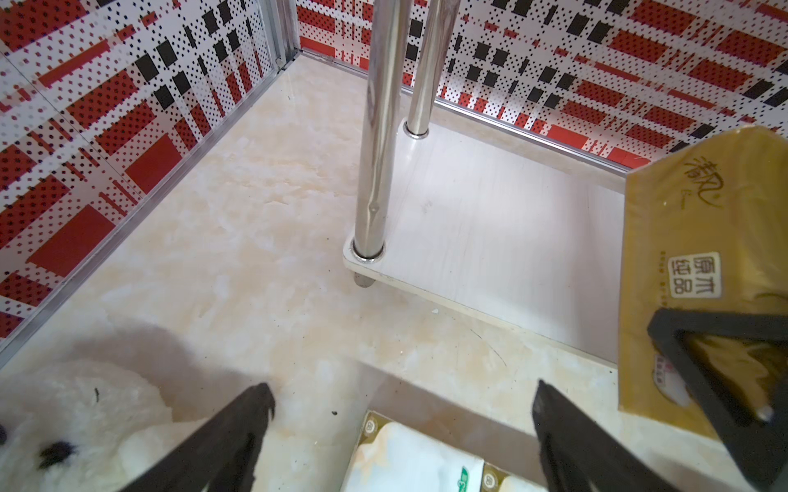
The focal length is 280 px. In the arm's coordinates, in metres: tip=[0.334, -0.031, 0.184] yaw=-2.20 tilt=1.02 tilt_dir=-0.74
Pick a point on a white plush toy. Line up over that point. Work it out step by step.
White plush toy: pixel (88, 429)
Where the gripper would land: (363, 411)
Offset right in the image ~ -0.163 m
Offset up in the image ~ -0.011 m
Image right, in the arm's axes = (cos(yaw), sin(yaw)) = (cos(-2.20), sin(-2.20)) = (-0.589, -0.808)
Image up, in the arm's axes = (-sin(yaw), cos(yaw)) = (0.808, -0.589)
Move = offset right * image right + offset up * image up = -0.163 * (-0.589, -0.808) + (-0.011) * (0.808, -0.589) = (0.087, 0.138) m
New position = tip + move = (0.334, -0.031) + (0.087, 0.138) = (0.421, 0.107) m
Distance to move = sqrt(0.087**2 + 0.138**2) = 0.163 m
Lined up before the move (within 0.02 m)? 0.163 >= 0.02, so no
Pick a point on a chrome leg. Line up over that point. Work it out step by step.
Chrome leg: pixel (384, 24)
Where the gripper would land: (363, 411)
Offset right in the image ~ -0.016 m (measured parallel to the ground, though from here the point appears right of the landing spot)
Offset up in the image ~ 0.103 m
Image right, in the arm's axes = (cos(yaw), sin(yaw)) = (cos(-2.20), sin(-2.20)) = (-0.589, -0.808)
Image up, in the arm's axes = (-sin(yaw), cos(yaw)) = (0.808, -0.589)
Move = offset right * image right + offset up * image up = -0.016 * (-0.589, -0.808) + 0.103 * (0.808, -0.589) = (0.093, -0.048) m
New position = tip + move = (0.334, -0.031) + (0.093, -0.048) = (0.427, -0.079) m
Distance to move = sqrt(0.093**2 + (-0.048)**2) = 0.105 m
Lined up before the move (within 0.02 m)? 0.105 >= 0.02, so no
